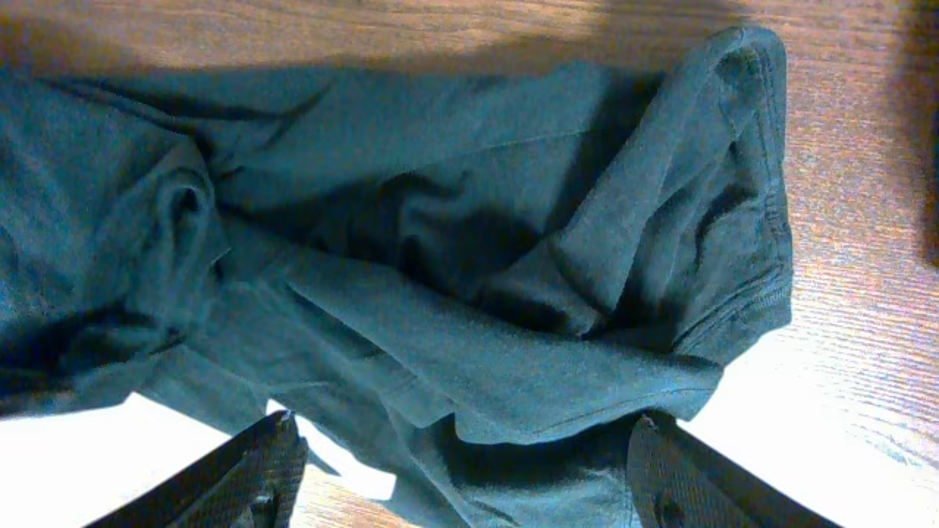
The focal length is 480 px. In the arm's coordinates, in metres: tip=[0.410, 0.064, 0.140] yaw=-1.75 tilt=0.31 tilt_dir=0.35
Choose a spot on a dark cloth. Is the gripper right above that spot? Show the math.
Dark cloth: pixel (464, 261)
Where the gripper would land: (505, 313)
Offset right in the picture ≈ -0.020 m
Offset up in the picture ≈ 0.017 m
Picture right, in the arm's axes = (cos(yaw), sin(yaw)) = (cos(-1.75), sin(-1.75)) = (-0.178, -0.984)
Picture up, in the arm's axes = (-sin(yaw), cos(yaw)) = (0.984, -0.178)
Move = offset right × picture right + offset up × picture up = -0.020 × (-0.178, -0.984) + 0.017 × (0.984, -0.178) = (0.020, 0.017) m
New position = tip + move = (0.410, 0.064) + (0.020, 0.017) = (0.430, 0.081) m
Length of the move = √(0.020² + 0.017²) = 0.026 m
Lined up (within 0.02 m)? 0.026 ≥ 0.02, so no
